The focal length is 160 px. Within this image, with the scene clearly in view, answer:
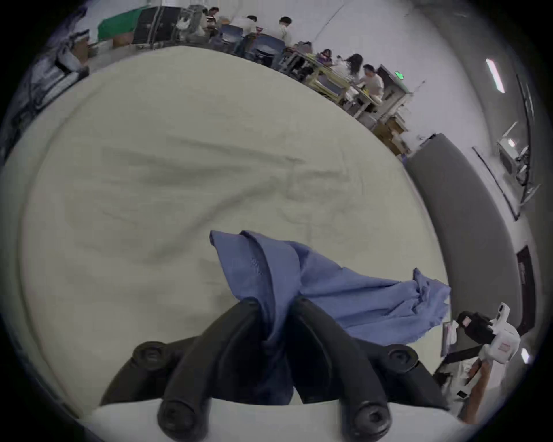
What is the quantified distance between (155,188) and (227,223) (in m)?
0.097

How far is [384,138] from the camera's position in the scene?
409.9 cm

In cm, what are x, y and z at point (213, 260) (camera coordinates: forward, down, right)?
(15.5, 3.9, -6.4)

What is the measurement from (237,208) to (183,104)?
266 mm

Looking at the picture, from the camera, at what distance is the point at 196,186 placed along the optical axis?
0.597ft

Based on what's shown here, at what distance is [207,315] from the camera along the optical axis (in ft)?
0.419

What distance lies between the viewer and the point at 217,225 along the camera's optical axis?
17.4 cm

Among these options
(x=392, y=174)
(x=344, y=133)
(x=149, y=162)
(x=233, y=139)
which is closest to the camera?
(x=149, y=162)

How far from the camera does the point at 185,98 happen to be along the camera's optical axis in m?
0.252

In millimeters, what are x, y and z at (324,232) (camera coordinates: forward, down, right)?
(244, 16, 73)

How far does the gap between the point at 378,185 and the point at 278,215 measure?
1.410ft

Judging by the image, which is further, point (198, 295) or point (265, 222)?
point (265, 222)

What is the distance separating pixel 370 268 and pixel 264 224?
0.686 feet

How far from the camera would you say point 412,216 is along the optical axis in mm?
532

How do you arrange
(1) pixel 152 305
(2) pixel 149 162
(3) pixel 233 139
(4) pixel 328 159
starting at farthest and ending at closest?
(4) pixel 328 159 → (3) pixel 233 139 → (2) pixel 149 162 → (1) pixel 152 305

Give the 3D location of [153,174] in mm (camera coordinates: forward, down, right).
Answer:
(160, -58, -152)

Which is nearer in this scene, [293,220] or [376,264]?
[293,220]

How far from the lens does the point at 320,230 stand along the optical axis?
0.242m

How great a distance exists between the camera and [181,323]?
0.113m

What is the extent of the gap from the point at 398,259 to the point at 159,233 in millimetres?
465

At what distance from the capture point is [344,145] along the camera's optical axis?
0.482 meters

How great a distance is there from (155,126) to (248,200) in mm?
207

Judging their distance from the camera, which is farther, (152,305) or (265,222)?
(265,222)
